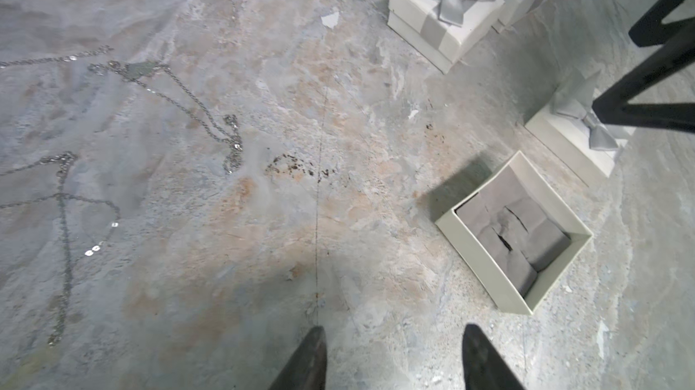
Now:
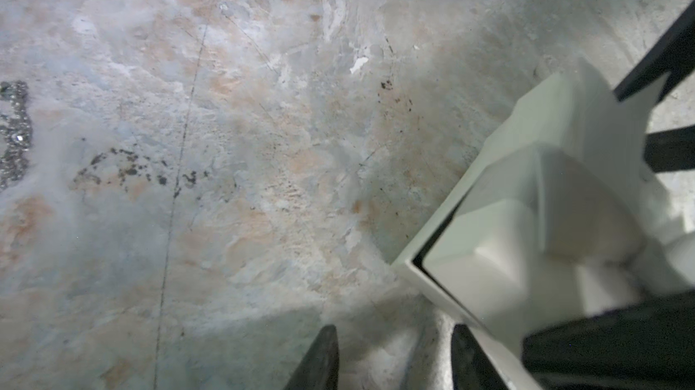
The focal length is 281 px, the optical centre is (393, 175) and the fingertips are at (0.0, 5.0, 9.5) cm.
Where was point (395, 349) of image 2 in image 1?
[437, 271]
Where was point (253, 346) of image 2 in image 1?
[364, 262]
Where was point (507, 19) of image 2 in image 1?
[499, 90]
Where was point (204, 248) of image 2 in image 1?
[335, 210]
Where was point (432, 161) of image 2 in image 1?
[456, 172]
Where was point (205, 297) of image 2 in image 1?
[338, 235]
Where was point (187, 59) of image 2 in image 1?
[318, 106]
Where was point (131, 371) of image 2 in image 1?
[304, 269]
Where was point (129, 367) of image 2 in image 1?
[303, 267]
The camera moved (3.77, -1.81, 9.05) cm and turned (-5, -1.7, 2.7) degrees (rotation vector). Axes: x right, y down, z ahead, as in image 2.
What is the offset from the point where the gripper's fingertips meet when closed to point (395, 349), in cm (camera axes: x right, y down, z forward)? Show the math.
In image 1: (437, 271)
Lens distortion: small
Without the rotation = (437, 271) rotated by (5, 1.7, -2.7) degrees = (448, 242)
Parallax in y = 242 - 349 = -107 px
Pixels from centre = 242 - 175 = 67 px
Depth = (focal length * move down - pixels from centre * move ahead) / parallax = (281 * (-1.81) - 67 * 9.05) / (-107) = (-508.61 - 606.35) / (-107) = -1114.96 / (-107) = 10.4 cm
Right of the camera: about 0.1 cm
Down from the camera: about 6.0 cm
Offset = (right, down, depth) - fingertips = (0.1, 6.0, 10.4) - (0.0, 5.0, 9.5) = (0.1, 1.0, 0.9) cm
Would closing now pinch that exact spot? maybe
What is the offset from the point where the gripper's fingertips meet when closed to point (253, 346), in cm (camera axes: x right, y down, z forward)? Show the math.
In image 1: (364, 262)
Lens distortion: small
Without the rotation = (364, 262) rotated by (5, 1.7, -2.7) degrees = (376, 237)
Parallax in x = 376 - 253 = 123 px
Pixels from centre = 376 - 393 = -17 px
Depth = (focal length * move right - pixels from centre * move ahead) / parallax = (281 * 3.77 - (-17) * 9.05) / 123 = (1059.37 - (-153.85)) / 123 = 1213.22 / 123 = 9.9 cm
Right of the camera: about -4.9 cm
Down from the camera: about 5.6 cm
Offset = (right, down, depth) - fingertips = (-4.9, 5.6, 9.9) - (0.0, 5.0, 9.5) = (-4.9, 0.6, 0.4) cm
Would closing now pinch that exact spot? maybe
